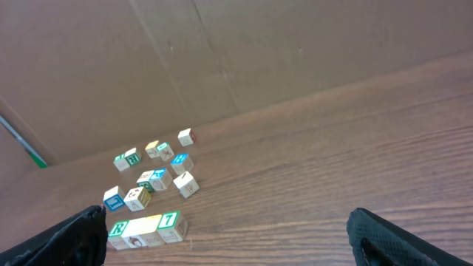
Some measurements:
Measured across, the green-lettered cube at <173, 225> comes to 44 mm.
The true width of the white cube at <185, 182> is 29 mm.
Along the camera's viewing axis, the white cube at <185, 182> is 409 mm out.
